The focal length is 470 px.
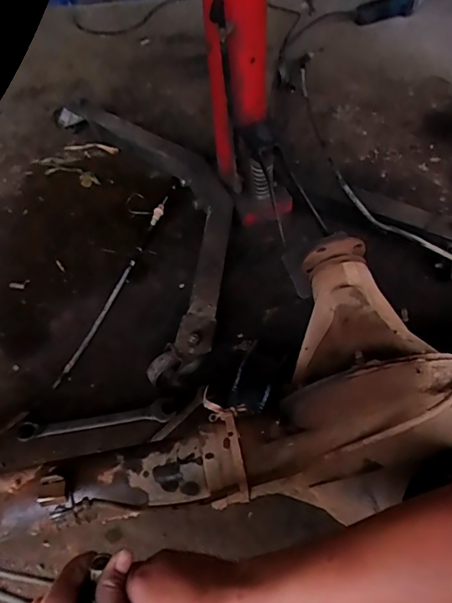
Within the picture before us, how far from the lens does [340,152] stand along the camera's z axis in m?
1.106

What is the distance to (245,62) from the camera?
0.779 meters

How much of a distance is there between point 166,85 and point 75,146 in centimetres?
32.1

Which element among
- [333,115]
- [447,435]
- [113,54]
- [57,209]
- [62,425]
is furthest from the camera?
[113,54]

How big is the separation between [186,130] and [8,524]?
0.941 m

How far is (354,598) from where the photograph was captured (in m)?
0.314

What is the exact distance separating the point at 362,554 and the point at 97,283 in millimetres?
729

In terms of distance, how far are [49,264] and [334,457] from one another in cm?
70.4

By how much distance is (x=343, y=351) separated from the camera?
57.0 centimetres

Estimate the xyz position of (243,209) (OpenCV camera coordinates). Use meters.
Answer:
(0.037, -0.190, 0.973)

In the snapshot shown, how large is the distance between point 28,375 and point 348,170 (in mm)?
815

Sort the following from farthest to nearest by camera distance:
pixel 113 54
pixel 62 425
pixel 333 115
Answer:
1. pixel 113 54
2. pixel 333 115
3. pixel 62 425

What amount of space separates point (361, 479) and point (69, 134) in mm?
1053

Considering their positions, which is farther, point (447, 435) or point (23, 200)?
point (23, 200)

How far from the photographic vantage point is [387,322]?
59.2cm

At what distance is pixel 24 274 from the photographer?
3.076 ft

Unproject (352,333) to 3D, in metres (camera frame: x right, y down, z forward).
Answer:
(0.154, 0.039, 0.570)

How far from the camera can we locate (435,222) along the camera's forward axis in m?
0.860

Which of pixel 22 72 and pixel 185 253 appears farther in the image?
pixel 22 72

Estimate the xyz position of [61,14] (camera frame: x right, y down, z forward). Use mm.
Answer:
(-519, -905, 1478)

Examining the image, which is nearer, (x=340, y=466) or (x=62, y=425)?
(x=340, y=466)

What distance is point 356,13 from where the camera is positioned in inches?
52.60

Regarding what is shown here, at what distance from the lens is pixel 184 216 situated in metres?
1.010
